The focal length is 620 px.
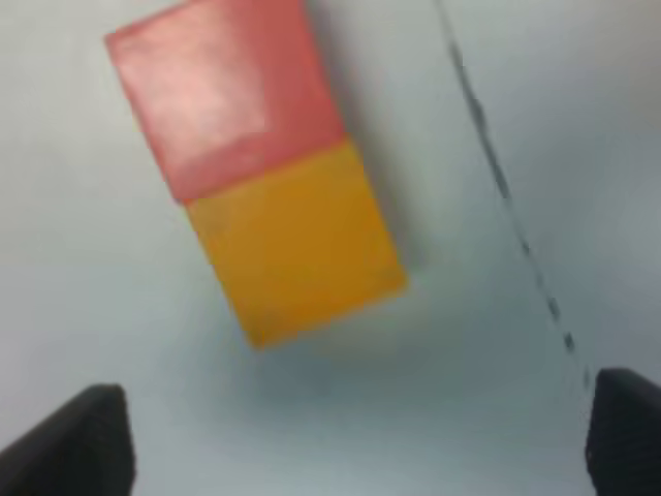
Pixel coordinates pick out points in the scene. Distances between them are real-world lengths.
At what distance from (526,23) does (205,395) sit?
0.437ft

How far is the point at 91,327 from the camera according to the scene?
0.175 metres

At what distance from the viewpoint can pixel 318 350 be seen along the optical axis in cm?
18.0

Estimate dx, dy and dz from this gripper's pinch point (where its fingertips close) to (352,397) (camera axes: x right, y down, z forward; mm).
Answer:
(3, 12, 65)

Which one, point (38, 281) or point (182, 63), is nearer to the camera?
point (182, 63)

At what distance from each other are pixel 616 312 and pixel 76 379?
155mm

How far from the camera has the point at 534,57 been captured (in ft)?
0.525

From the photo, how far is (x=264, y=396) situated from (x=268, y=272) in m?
0.062

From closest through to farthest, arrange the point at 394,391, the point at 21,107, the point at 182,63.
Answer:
the point at 182,63 → the point at 21,107 → the point at 394,391

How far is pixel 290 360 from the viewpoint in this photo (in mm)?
180

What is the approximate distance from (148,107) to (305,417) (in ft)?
0.338

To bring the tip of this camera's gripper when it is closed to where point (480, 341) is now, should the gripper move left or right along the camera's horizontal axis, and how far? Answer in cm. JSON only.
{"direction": "right", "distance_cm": 4.0}

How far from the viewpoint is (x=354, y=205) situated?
13.2 cm

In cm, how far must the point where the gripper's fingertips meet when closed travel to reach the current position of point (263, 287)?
3.3

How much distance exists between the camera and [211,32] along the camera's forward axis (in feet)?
0.401

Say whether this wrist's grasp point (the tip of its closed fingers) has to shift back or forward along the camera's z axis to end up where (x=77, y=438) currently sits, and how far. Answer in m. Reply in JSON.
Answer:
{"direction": "back", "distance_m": 0.022}

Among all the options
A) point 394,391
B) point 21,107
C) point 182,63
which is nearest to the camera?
point 182,63

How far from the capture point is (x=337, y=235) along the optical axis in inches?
5.23

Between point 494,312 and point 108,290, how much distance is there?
10.8 cm

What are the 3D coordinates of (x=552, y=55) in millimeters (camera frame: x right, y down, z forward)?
(57, -50, 160)

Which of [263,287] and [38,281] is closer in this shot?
[263,287]

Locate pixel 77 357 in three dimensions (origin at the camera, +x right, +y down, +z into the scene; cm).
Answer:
(-7.1, 3.0, 17.7)

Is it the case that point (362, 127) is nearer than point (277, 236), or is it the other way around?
point (277, 236)

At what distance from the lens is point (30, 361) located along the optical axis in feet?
0.579

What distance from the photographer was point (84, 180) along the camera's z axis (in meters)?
0.163

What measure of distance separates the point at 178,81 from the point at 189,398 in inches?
3.80

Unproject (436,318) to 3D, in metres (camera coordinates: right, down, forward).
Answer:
(0.031, 0.019, 0.179)
